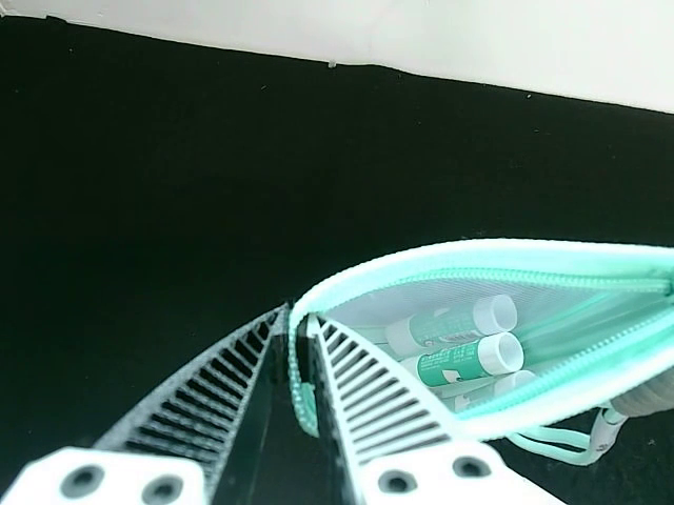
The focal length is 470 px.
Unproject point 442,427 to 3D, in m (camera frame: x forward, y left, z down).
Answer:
(0.092, -0.020, 0.034)

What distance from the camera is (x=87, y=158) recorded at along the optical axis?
13.87 inches

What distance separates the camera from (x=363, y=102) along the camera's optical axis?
0.375 m

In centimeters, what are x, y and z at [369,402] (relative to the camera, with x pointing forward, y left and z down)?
(10.0, -0.7, 3.2)

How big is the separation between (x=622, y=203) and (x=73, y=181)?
415 mm

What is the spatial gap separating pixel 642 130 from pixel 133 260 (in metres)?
0.411

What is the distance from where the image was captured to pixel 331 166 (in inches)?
14.05

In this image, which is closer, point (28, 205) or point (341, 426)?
point (341, 426)

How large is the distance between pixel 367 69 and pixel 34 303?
0.300 metres

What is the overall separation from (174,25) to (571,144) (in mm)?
338

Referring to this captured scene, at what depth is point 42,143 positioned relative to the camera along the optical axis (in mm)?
355

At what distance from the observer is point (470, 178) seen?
369 millimetres

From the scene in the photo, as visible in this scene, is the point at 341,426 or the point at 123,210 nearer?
the point at 341,426

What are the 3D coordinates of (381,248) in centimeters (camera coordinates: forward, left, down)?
(34.7, -3.3, -0.3)

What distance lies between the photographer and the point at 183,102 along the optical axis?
0.366m

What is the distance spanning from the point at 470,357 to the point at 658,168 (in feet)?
0.999

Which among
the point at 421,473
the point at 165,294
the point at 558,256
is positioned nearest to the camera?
the point at 421,473

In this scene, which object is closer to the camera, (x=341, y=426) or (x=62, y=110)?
(x=341, y=426)

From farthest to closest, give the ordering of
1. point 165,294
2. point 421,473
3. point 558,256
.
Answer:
point 165,294 > point 558,256 > point 421,473

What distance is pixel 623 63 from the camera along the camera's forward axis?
1.317 feet

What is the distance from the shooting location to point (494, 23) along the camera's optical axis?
0.411m

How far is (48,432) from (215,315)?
12.5 centimetres

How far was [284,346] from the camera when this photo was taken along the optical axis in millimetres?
134
